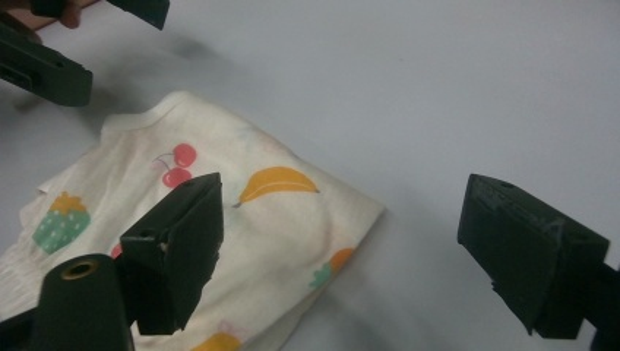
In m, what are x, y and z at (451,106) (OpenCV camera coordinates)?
(0.089, -0.043, 0.198)

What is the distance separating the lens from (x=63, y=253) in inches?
6.49

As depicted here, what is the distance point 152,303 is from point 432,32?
260 mm

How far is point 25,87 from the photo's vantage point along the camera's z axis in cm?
14.8

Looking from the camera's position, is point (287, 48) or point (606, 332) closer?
point (606, 332)

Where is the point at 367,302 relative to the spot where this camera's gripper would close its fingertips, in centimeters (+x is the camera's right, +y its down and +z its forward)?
(1.6, 4.8, 2.4)

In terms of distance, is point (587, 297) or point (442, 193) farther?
point (442, 193)

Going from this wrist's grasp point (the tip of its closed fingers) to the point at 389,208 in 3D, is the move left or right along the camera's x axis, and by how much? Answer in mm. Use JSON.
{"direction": "right", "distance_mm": 32}

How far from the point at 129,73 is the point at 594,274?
0.306 meters

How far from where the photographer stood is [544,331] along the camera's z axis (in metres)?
0.067

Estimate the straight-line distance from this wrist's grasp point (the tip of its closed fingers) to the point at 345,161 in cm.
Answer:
7.2

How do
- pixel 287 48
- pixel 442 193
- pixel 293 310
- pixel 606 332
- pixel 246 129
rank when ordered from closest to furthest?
pixel 606 332, pixel 293 310, pixel 442 193, pixel 246 129, pixel 287 48

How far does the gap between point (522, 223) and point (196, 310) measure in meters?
0.131

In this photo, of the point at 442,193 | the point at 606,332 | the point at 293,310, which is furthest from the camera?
the point at 442,193

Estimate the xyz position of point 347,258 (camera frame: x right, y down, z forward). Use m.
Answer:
(0.017, 0.037, 0.140)

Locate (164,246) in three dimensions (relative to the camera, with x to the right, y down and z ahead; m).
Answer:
(-0.029, 0.014, 0.063)

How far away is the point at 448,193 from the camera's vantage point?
16.2 cm

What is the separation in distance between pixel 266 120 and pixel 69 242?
131mm

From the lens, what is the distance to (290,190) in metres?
0.162

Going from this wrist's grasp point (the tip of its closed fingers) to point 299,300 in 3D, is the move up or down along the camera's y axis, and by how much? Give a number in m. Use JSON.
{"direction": "down", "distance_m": 0.047}

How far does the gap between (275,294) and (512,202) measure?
0.103 meters

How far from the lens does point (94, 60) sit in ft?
0.931

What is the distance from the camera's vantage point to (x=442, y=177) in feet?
0.552

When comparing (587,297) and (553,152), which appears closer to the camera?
(587,297)

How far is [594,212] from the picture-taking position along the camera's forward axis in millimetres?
147

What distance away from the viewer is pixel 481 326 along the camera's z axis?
0.412 feet

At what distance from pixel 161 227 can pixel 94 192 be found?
5.83 inches
